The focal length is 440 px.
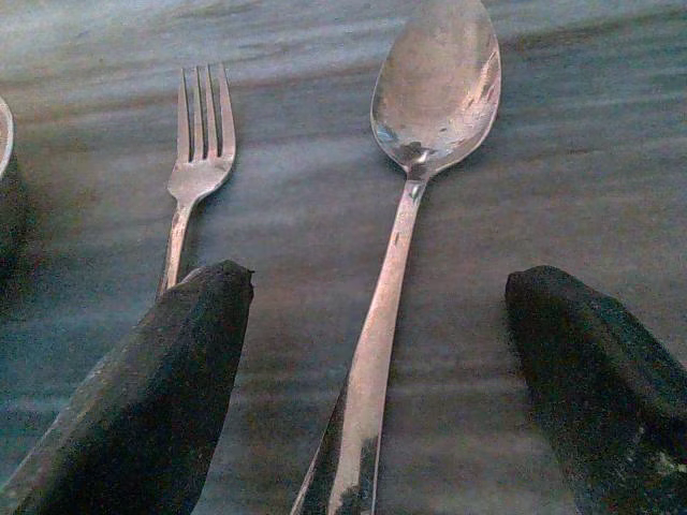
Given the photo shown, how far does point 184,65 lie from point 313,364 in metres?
0.162

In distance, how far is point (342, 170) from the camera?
0.463 feet

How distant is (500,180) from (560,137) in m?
0.025

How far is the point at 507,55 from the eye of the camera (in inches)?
6.15

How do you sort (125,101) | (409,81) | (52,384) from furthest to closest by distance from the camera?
(125,101) → (409,81) → (52,384)

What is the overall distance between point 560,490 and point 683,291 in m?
0.055

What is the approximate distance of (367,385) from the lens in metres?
0.100

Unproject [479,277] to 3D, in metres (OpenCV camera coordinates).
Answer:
(0.035, 0.007, 0.111)

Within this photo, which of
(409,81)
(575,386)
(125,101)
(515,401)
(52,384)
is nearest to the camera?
(575,386)

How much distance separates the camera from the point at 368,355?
0.103 m

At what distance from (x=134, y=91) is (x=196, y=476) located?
181mm

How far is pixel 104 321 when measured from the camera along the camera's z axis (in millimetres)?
127

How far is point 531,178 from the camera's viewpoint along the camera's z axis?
125 mm

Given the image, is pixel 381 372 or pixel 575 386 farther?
pixel 381 372

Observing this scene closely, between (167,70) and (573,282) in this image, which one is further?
(167,70)

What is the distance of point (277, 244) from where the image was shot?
5.14 inches

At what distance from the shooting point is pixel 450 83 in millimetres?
140

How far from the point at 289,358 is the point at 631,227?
0.094 meters

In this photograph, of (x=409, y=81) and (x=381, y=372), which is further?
(x=409, y=81)

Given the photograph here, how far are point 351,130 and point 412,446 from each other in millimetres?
103

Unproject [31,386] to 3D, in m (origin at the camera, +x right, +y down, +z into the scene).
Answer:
(-0.087, 0.038, 0.121)

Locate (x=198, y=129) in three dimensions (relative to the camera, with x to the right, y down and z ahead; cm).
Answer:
(-5.7, -4.8, 17.0)

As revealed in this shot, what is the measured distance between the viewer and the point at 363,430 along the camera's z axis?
9.5cm
